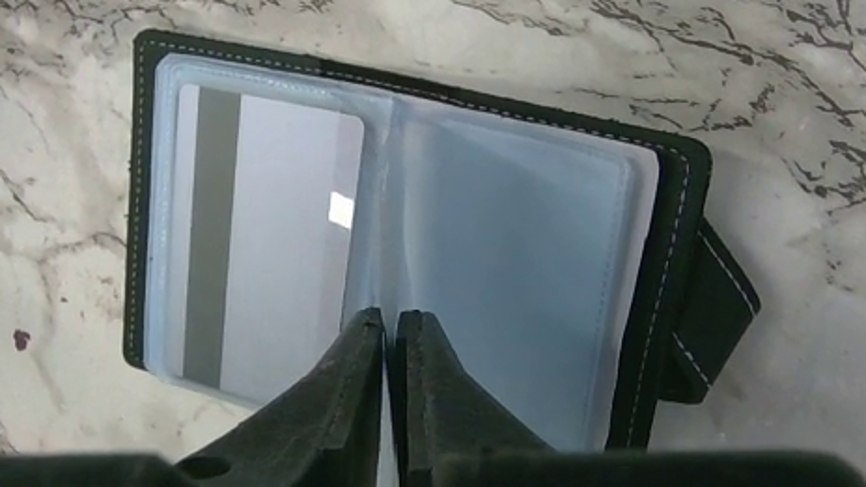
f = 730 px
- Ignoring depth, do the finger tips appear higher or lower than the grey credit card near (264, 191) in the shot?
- In the shot, the finger tips appear lower than the grey credit card near (264, 191).
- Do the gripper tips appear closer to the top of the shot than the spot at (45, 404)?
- Yep.
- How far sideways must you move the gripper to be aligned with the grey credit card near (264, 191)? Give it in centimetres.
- The lateral move that lines the hand up with the grey credit card near (264, 191) is 3.6 centimeters left.
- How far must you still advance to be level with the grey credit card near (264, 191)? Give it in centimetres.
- Depth-wise, along the approach, the grey credit card near (264, 191) lies in front of the fingers by 5.2 centimeters.
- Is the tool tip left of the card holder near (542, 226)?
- yep
